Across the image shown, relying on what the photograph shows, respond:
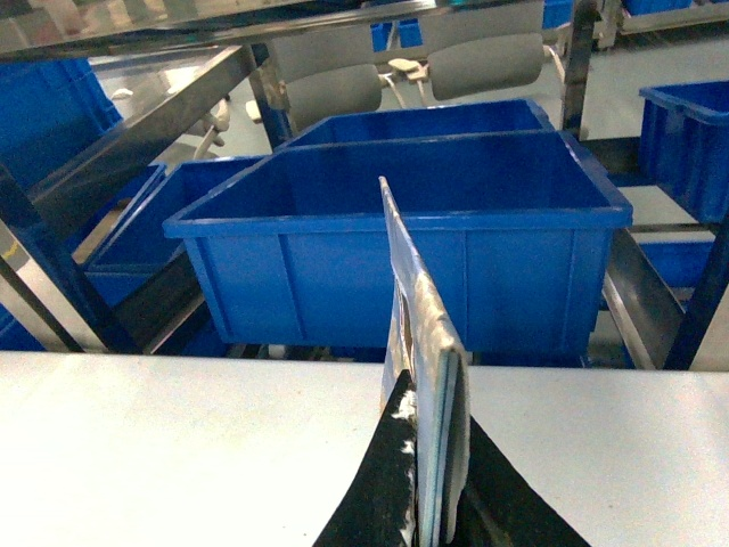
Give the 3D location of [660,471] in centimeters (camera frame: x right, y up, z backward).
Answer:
(20.8, -13.7, -33.3)

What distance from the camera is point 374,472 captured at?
6.7cm

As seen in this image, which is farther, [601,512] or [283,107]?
[283,107]

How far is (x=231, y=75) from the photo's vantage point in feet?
3.059

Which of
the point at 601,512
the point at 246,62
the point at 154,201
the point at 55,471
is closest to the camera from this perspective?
the point at 601,512

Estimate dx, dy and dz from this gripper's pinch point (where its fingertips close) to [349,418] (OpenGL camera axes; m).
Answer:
(-0.032, -0.098, -0.310)

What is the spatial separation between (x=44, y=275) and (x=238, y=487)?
303mm

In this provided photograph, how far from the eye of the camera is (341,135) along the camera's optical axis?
1.082 metres

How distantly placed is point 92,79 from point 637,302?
2.721 feet

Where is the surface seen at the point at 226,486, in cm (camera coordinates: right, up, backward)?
(-12.4, -16.8, -38.0)

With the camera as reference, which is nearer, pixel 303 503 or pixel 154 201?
pixel 303 503

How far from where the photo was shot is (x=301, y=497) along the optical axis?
1.184 feet

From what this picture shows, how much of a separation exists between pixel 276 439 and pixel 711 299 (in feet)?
1.226

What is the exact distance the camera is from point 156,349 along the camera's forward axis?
619 mm

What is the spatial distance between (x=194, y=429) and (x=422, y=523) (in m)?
0.413

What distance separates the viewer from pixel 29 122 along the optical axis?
23.45 inches

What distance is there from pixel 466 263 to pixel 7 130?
58.2 centimetres

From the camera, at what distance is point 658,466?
0.336 metres

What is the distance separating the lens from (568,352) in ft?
1.574

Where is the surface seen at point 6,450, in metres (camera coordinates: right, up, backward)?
(-0.356, -0.162, -0.442)

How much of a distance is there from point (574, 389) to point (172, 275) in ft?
1.919

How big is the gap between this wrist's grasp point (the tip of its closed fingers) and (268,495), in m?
0.319

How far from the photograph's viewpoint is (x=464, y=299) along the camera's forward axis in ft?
1.533

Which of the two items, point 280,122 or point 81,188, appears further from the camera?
point 280,122

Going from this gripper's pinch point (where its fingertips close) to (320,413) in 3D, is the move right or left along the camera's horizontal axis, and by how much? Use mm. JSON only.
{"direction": "left", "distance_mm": 58}

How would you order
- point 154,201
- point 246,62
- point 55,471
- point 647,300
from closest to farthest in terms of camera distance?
point 55,471 < point 647,300 < point 246,62 < point 154,201

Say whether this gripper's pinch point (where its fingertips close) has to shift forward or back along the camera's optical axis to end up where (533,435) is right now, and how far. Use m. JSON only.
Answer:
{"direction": "forward", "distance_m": 0.269}
